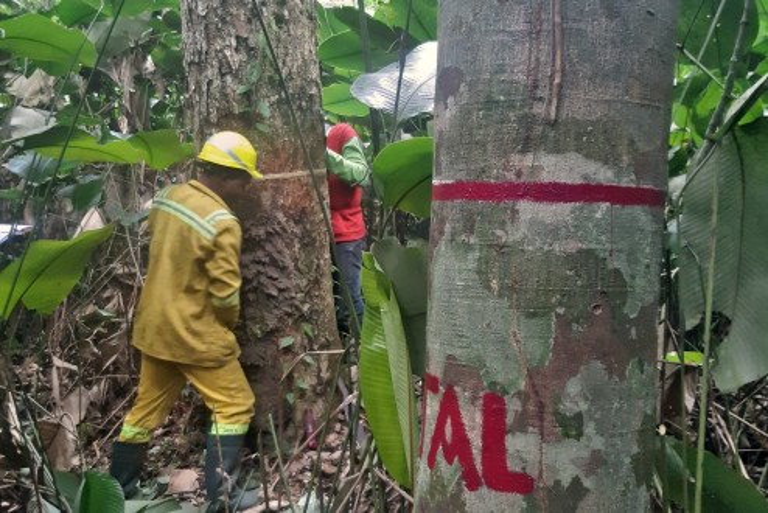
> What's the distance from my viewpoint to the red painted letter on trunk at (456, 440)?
Roughly 275.9 centimeters from the viewpoint.
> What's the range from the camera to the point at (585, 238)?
267.6 centimeters, roughly.
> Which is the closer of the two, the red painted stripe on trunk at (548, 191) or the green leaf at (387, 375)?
That would be the red painted stripe on trunk.
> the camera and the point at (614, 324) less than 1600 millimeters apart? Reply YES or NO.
NO
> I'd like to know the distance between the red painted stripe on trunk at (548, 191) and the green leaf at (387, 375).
Somewhere around 87.5 centimeters.
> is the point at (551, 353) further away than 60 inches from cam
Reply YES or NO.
YES
